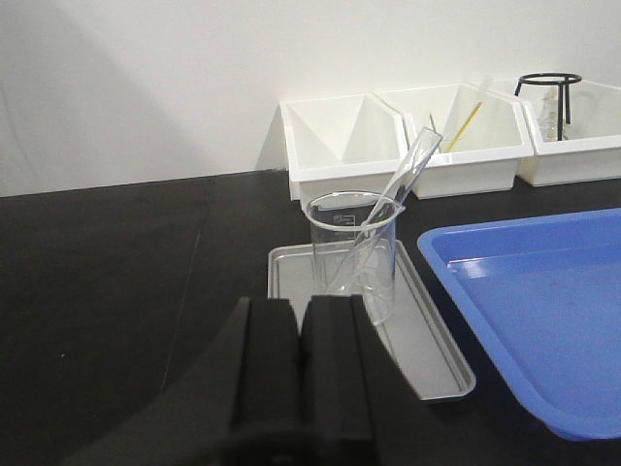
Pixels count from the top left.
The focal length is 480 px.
[request] Determine whether the spot at pixel (357,47) or the spot at pixel (61,231) is closer to the camera. Tell me briefly.
[reply] It looks like the spot at pixel (61,231) is nearer.
[request] How far back from the lens is the spot at pixel (71,179)? Answer in centimetres. Tell me briefly.
[reply] Depth: 80.9 cm.
[request] The spot at pixel (297,110) and the spot at pixel (545,190): which is further from the camera? Tell me briefly.
[reply] The spot at pixel (297,110), I'd say.
[request] How far is the spot at pixel (472,111) located from the spot at pixel (545,190)? Answer in centimetres. Tell me briefly.
[reply] Somewhere around 14.7 cm.
[request] does the camera sit more than 100 cm from the spot at pixel (472,111)
True or false?
[reply] false
[request] How far does the spot at pixel (87,423) lie from the point of view of this shot? Answer in centimetres. Tell me briefly.
[reply] Estimated at 33.4 cm.
